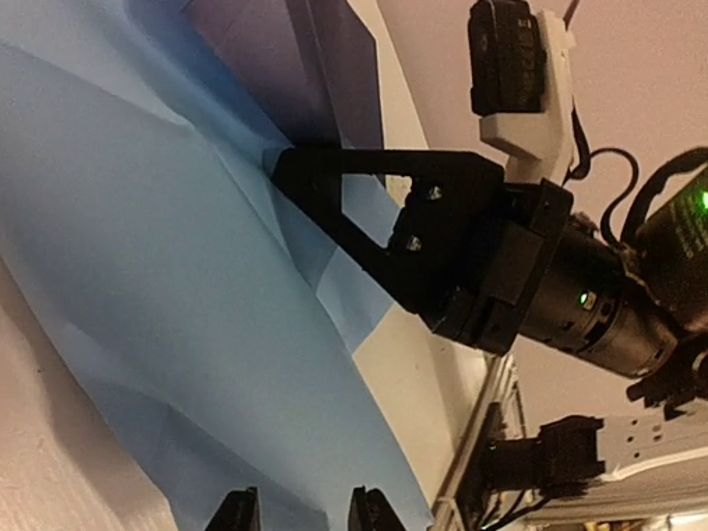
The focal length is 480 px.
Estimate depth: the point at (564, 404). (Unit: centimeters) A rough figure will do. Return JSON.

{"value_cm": 66}

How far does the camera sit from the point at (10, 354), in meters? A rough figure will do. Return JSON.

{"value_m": 0.13}

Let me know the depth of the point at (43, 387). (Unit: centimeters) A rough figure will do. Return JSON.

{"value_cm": 14}

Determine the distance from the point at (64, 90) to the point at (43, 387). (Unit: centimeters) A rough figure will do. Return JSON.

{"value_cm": 11}

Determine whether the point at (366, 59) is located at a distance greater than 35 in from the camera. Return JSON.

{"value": false}

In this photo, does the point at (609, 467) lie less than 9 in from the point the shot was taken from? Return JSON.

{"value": false}

